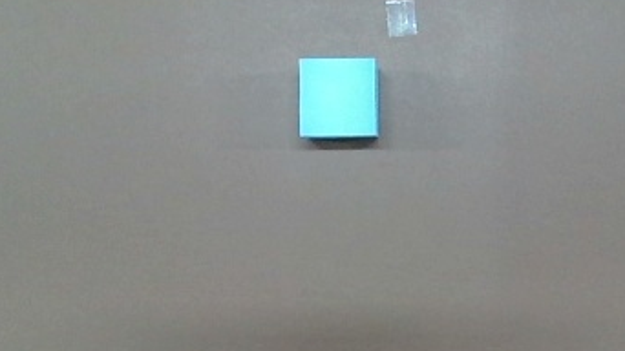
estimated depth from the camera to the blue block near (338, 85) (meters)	0.557
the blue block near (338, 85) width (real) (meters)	0.061
